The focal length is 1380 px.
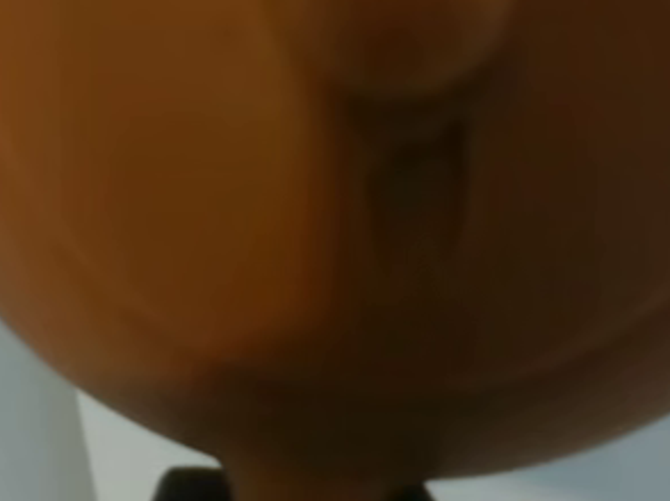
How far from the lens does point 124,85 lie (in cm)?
9.0

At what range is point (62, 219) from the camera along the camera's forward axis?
95mm

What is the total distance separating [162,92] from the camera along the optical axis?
0.090m

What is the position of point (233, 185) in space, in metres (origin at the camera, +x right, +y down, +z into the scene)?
(-0.007, -0.004, 0.092)

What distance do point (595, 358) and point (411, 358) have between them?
1.4 centimetres

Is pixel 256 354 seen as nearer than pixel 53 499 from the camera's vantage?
Yes

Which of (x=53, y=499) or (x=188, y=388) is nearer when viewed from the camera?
(x=188, y=388)

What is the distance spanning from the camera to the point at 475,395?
0.100 metres

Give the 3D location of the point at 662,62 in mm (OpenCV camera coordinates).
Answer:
(21, -12, 92)

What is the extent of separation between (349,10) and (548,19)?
13 mm

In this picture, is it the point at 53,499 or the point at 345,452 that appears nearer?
the point at 345,452

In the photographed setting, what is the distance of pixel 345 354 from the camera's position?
0.317 ft

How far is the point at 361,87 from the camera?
8.9cm

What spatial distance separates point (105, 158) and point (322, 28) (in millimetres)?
17

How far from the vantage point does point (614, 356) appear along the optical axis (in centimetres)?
10.1

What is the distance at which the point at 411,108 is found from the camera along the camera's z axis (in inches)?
3.55

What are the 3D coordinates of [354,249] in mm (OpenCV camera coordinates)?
(1, 0, 94)

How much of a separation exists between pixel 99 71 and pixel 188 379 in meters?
0.023

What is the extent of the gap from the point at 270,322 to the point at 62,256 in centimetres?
1.5

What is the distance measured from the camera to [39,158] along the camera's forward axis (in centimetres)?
9.3
